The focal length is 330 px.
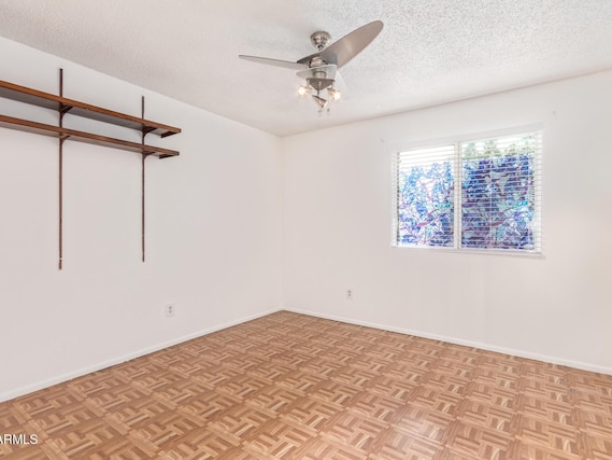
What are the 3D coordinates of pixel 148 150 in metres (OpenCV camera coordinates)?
(-1.40, -0.71, 2.97)

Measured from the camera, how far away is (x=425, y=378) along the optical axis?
2.66 meters

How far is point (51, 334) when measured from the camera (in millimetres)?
2522

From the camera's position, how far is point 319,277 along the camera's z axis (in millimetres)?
4481

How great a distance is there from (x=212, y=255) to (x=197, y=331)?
83 cm

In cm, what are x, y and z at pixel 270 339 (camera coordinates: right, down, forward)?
(-38, 117, 357)

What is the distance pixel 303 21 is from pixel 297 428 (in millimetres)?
2479

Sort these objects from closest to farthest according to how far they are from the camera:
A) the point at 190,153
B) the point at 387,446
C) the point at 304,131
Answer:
the point at 387,446 < the point at 190,153 < the point at 304,131

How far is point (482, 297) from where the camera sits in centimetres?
330

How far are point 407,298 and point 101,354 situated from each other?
3.03 meters

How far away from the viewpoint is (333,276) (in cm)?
435

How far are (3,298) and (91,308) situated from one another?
1.91 ft

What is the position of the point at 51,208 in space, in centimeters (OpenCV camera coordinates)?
(-193, -16, 253)

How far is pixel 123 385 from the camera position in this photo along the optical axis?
8.35 feet

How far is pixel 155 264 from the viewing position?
10.6 ft

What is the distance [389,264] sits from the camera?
3882 mm

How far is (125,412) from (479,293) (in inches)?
124

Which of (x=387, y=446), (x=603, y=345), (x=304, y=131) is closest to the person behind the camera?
(x=387, y=446)

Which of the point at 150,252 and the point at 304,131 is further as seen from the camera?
the point at 304,131

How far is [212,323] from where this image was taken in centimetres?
381

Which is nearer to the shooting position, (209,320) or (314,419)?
(314,419)

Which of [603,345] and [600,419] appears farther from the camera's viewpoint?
[603,345]

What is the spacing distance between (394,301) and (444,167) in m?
1.58
